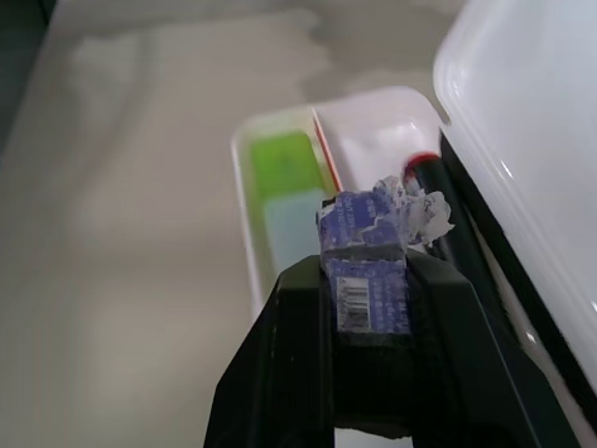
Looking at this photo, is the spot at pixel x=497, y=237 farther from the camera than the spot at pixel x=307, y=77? No.
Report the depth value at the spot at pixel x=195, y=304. Around 192mm.
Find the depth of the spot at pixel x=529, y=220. Around 162mm.
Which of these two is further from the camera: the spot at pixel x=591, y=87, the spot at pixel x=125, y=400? The spot at pixel x=125, y=400.
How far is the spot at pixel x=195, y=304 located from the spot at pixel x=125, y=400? Around 41mm.
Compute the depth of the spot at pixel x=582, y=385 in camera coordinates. Around 132mm.
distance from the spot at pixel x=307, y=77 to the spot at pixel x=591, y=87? Around 165mm.
